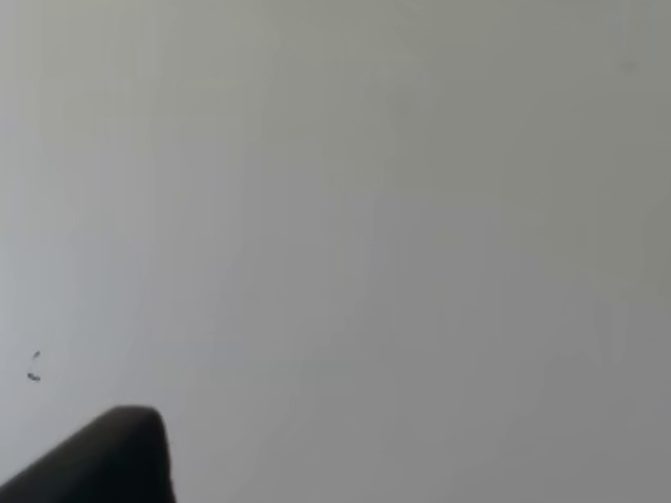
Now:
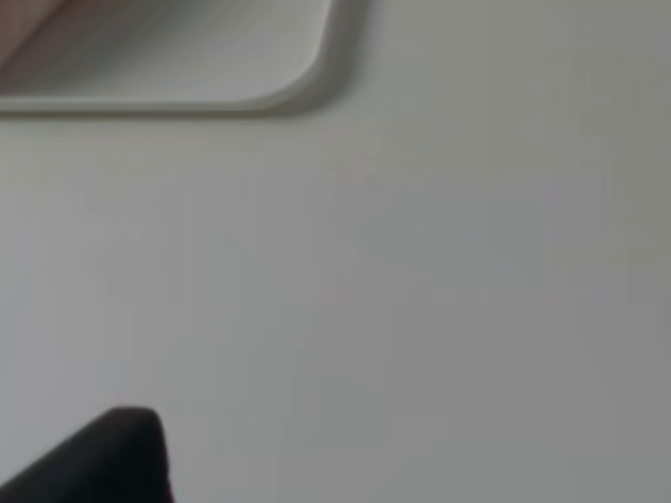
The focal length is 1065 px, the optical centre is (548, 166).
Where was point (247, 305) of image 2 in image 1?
[492, 158]
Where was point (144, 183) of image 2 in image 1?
[419, 18]
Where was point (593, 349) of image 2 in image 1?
out of view
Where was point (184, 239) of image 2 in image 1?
[446, 81]
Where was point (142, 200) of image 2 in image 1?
[415, 35]
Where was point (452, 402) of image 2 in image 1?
[662, 298]
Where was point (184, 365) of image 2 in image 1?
[428, 200]
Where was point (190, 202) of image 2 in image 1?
[456, 46]
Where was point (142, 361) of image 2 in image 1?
[393, 187]
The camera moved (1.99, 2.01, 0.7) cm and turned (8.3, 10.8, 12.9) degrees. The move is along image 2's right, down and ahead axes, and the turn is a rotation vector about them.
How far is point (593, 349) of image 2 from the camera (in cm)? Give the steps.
Match in image 1: out of view, so can't triangulate
Estimated depth ≈ 41.2 cm
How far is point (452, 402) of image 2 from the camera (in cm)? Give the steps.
Match in image 1: (662, 298)
Lens distortion: small
Corrected for the turn = (662, 298) rotated by (-8.3, -10.8, -12.9) degrees = (507, 450)
Parallax in x = 507 - 452 = 55 px
Pixels from centre = 507 - 548 = -41 px
Depth = (focal length × move right - pixels from centre × move ahead) / parallax = (1065 × 1.99 - (-41) × 0.7) / 55 = (2119.35 - (-28.7)) / 55 = 2148.05 / 55 = 39.1 cm
